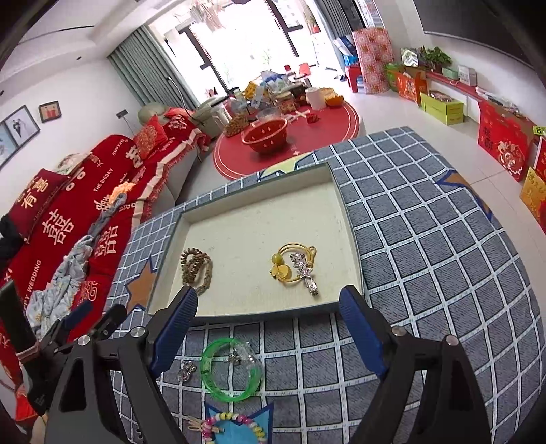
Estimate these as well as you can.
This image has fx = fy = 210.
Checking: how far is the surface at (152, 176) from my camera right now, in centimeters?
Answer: About 132.8cm
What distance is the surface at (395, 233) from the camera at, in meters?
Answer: About 0.218m
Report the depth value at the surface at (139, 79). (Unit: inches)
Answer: About 84.2in
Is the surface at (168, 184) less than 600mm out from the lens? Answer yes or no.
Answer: No
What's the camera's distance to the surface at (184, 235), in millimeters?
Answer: About 387mm
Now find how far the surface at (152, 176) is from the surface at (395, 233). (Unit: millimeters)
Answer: About 1543mm
